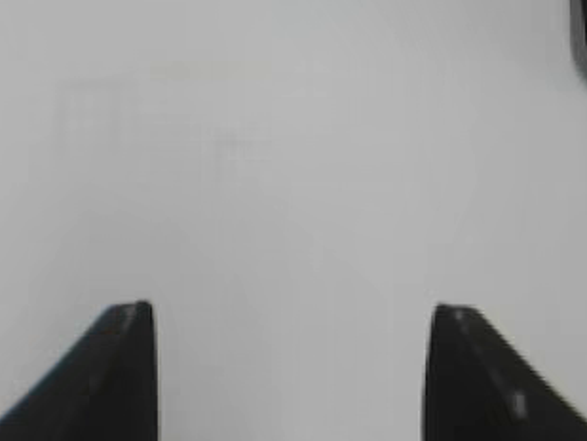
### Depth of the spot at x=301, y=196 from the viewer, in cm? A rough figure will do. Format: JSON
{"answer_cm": 38}

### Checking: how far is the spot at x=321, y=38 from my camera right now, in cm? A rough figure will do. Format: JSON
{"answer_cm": 42}

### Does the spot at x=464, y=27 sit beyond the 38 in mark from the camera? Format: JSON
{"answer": false}

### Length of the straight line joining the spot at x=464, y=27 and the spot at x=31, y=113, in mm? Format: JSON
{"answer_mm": 200}

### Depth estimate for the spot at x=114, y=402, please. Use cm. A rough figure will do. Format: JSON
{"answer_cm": 10}

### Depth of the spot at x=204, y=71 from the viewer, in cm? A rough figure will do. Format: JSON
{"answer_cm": 40}

